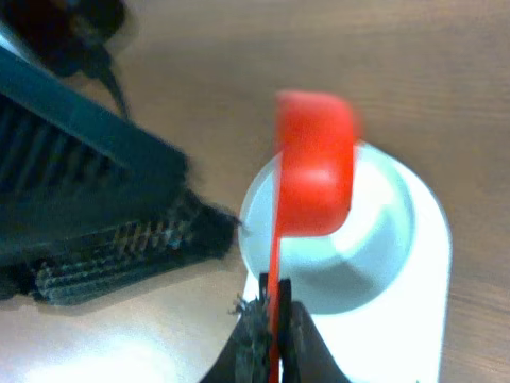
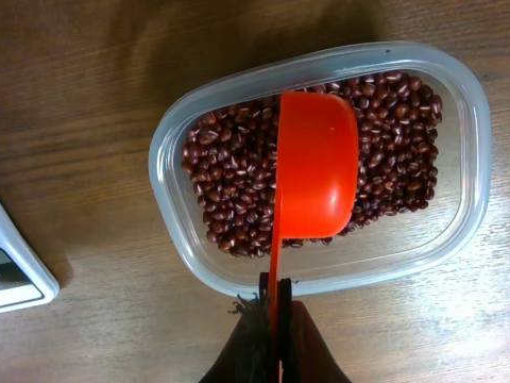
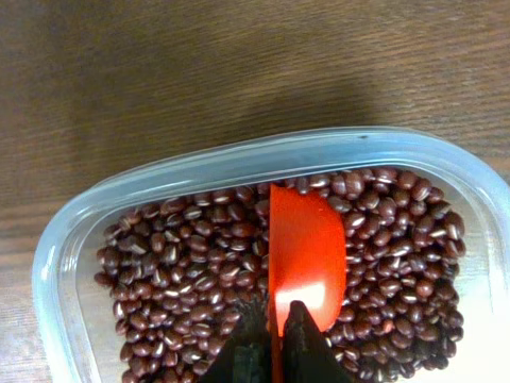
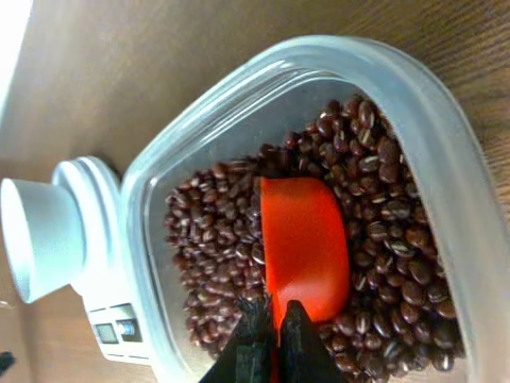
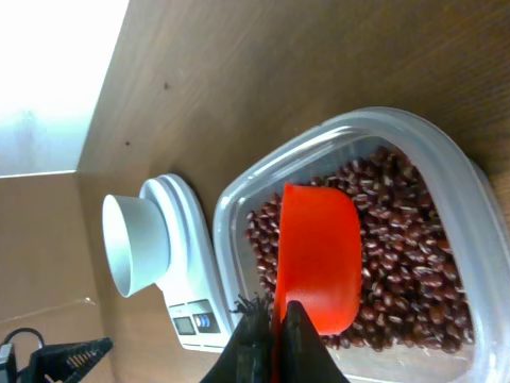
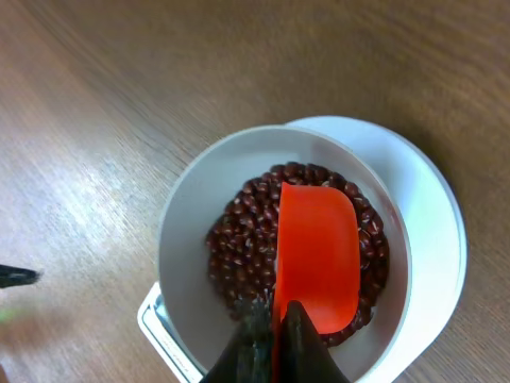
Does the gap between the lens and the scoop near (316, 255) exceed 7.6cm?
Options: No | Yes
Yes
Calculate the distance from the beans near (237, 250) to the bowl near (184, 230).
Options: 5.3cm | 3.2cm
3.2cm
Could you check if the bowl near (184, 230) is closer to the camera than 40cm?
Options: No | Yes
Yes
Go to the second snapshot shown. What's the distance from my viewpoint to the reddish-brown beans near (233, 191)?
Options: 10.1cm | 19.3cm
19.3cm
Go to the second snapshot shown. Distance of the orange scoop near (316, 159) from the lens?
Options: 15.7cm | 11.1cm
11.1cm
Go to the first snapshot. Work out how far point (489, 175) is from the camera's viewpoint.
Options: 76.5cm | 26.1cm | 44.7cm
26.1cm
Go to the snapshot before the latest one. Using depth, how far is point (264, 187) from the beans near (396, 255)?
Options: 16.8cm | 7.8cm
7.8cm
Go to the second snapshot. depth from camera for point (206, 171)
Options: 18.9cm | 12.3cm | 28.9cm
18.9cm
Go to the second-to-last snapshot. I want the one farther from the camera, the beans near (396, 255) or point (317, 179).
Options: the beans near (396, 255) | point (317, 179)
point (317, 179)
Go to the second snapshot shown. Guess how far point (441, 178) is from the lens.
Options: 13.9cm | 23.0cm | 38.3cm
23.0cm
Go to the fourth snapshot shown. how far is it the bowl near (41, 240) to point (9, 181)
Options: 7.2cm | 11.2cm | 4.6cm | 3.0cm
7.2cm
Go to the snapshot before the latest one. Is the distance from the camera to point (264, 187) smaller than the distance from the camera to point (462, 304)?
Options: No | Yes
No
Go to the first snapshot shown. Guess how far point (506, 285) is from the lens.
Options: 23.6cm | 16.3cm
23.6cm
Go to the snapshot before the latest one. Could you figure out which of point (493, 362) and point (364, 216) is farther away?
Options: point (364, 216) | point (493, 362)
point (364, 216)
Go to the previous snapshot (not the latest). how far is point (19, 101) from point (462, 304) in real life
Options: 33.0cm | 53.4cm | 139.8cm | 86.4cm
86.4cm
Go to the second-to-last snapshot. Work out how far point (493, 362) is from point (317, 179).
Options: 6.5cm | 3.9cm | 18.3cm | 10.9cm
10.9cm
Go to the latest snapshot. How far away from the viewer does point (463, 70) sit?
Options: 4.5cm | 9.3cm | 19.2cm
19.2cm
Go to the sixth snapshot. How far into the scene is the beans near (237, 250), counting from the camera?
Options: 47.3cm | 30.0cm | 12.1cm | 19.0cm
19.0cm
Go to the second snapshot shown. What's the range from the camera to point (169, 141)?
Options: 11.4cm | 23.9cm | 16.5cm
16.5cm
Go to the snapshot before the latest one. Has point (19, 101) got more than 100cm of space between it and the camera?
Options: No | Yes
No
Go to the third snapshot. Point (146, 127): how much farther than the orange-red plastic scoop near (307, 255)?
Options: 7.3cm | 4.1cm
7.3cm
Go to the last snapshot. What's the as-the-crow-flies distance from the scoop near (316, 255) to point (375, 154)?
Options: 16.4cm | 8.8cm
8.8cm
